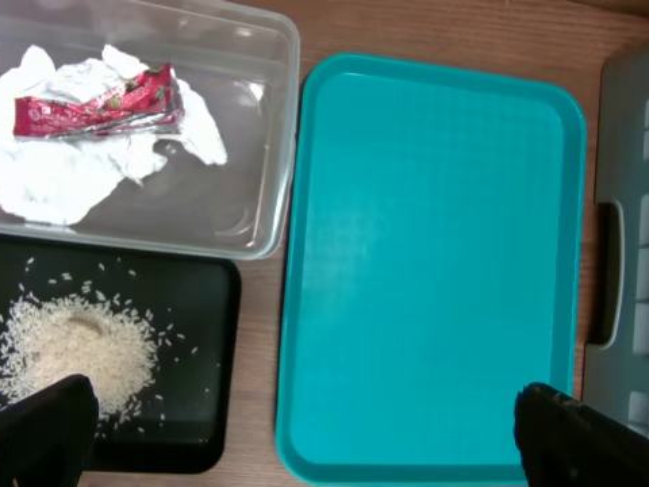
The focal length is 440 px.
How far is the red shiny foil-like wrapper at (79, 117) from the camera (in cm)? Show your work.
Real size ≈ 13.1 cm
Opposite edges: (13, 133), (177, 95)
Size in pixels = √((177 - 13)² + (133 - 95)²) = 168 px
Distance = focal length · real size / size in pixels = 440 · 13.1 / 168 = 34.3 cm
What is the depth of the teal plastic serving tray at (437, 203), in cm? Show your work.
Real size ≈ 30.2 cm
Opposite edges: (288, 265), (576, 282)
Size in pixels = √((576 - 288)² + (282 - 265)²) = 289 px
Distance = focal length · real size / size in pixels = 440 · 30.2 / 289 = 46.0 cm
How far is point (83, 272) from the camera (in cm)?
39.3
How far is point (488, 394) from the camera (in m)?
0.451
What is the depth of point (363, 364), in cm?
43.2
